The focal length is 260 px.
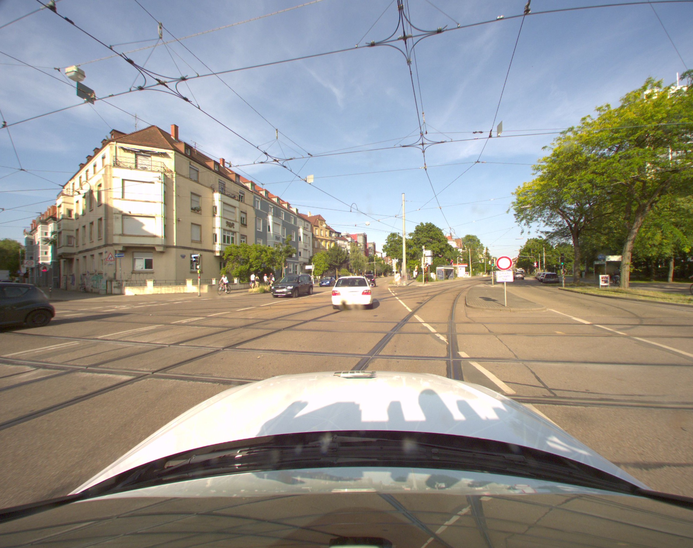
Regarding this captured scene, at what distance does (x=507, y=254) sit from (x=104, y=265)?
109 ft

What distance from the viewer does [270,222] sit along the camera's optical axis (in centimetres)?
4354

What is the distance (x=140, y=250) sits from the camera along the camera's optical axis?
2521 cm

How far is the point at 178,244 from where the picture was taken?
2672 centimetres

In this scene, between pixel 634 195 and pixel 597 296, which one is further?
pixel 634 195

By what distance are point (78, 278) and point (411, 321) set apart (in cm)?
4041

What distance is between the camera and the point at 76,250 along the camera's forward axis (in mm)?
31267

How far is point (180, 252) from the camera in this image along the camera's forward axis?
88.5ft

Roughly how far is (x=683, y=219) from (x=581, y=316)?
57.4ft

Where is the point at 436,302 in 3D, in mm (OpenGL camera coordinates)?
(4725, -1624, -14369)

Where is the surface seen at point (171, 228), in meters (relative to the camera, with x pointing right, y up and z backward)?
(-18.14, 4.34, -26.15)

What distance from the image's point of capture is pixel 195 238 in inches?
1146

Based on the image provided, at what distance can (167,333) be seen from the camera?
23.5ft

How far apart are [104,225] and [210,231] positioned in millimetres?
9263

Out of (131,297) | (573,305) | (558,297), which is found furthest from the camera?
(131,297)

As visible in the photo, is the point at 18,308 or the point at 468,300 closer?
the point at 18,308

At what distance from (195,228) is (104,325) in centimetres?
2366

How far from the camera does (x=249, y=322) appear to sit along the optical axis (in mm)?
8586

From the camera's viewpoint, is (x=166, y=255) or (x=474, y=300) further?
(x=166, y=255)

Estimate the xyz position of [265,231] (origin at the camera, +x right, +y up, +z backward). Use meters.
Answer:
(-14.34, 6.73, -43.08)

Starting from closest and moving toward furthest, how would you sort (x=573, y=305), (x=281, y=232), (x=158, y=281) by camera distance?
(x=573, y=305)
(x=158, y=281)
(x=281, y=232)

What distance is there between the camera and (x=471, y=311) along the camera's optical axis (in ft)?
34.0

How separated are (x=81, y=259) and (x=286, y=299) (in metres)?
29.0
